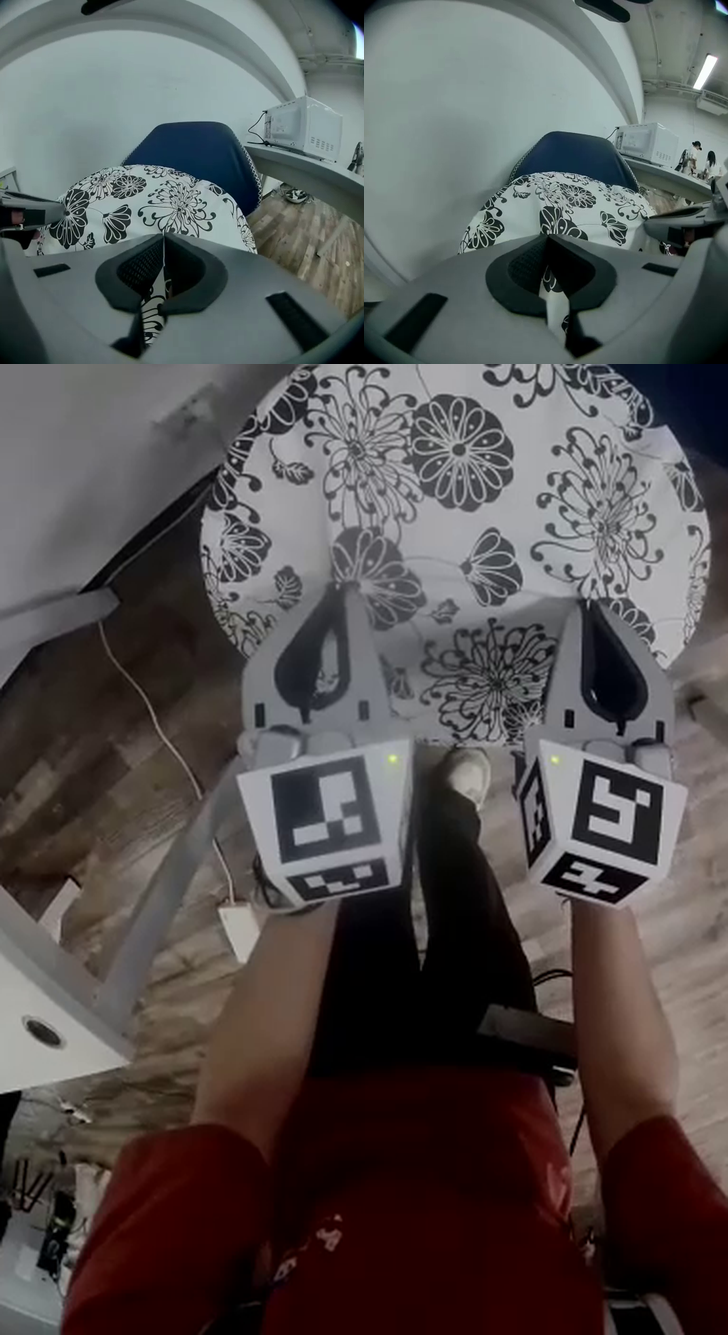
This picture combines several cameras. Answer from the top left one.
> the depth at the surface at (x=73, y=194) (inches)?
5.0
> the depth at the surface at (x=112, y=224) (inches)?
4.6
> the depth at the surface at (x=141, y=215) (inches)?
5.1
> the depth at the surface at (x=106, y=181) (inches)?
6.4
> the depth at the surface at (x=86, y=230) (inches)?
4.1
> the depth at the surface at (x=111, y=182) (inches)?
6.4
